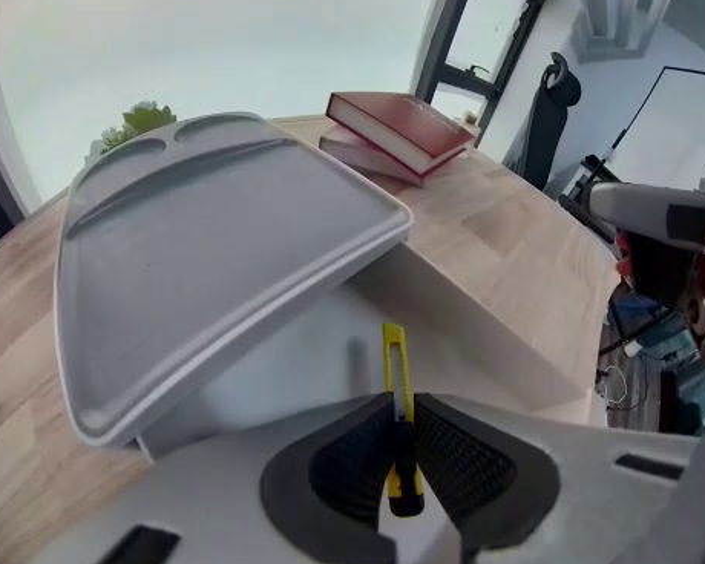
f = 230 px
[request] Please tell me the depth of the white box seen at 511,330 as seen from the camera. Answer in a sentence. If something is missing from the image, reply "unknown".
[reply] The camera is 113 mm from the white box seen at 511,330.
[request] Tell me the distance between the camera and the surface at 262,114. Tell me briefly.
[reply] Approximately 709 mm.
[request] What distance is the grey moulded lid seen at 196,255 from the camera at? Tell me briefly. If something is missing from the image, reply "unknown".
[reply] Somewhere near 107 mm.
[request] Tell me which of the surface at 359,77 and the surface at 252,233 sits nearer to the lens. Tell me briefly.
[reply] The surface at 252,233, by the look of it.
